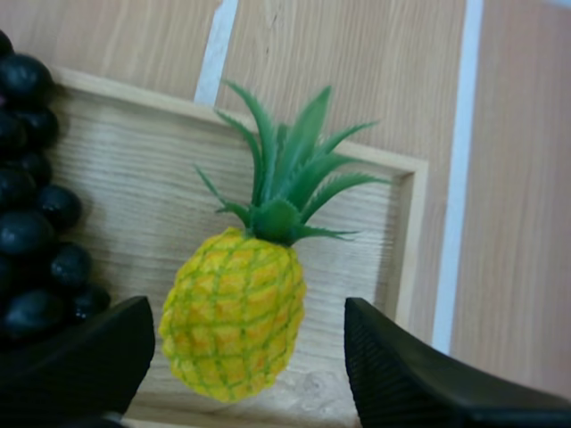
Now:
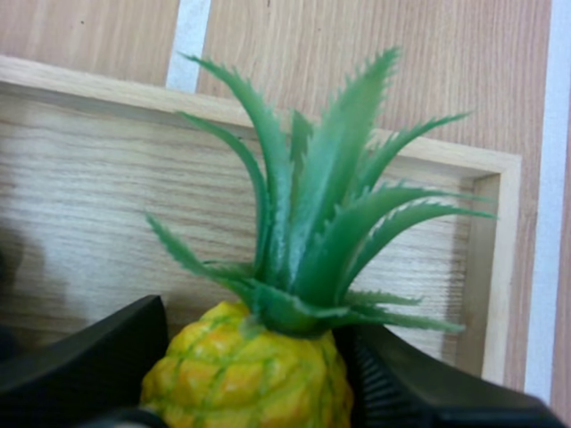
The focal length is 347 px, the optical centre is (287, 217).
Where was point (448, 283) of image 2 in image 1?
[381, 246]
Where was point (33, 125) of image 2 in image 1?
[105, 122]
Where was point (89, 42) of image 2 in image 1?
[143, 69]
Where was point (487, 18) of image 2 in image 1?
[416, 70]
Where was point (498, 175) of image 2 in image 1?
[413, 173]
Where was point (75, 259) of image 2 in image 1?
[127, 214]
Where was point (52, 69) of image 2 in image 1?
[127, 87]
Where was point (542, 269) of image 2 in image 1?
[448, 244]
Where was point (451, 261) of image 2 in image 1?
[384, 231]
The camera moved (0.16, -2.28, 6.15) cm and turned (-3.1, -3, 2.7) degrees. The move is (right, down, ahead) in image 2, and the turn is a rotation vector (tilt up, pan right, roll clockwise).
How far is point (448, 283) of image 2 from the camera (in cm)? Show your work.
Same point in image 1: (381, 246)
Lens distortion: small
Without the rotation = (381, 246) rotated by (3.1, 3, -2.7) degrees = (401, 223)
Parallax in y = 223 - 283 = -60 px
Pixels from centre = 223 - 217 = 6 px
Depth = (focal length × move down - pixels from centre × move ahead) / parallax = (347 × (-2.28) - 6 × 6.15) / (-60) = (-791.16 - 36.9) / (-60) = -828.06 / (-60) = 13.8 cm
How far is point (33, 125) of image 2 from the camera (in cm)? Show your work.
Same point in image 1: (105, 122)
Lens distortion: small
Without the rotation = (105, 122) rotated by (3.1, 3, -2.7) degrees = (120, 113)
Parallax in x = 120 - 33 = 87 px
Pixels from centre = 120 - 287 = -167 px
Depth = (focal length × move right - pixels from centre × move ahead) / parallax = (347 × 0.16 - (-167) × 6.15) / 87 = (55.52 - (-1027.05)) / 87 = 1082.57 / 87 = 12.4 cm
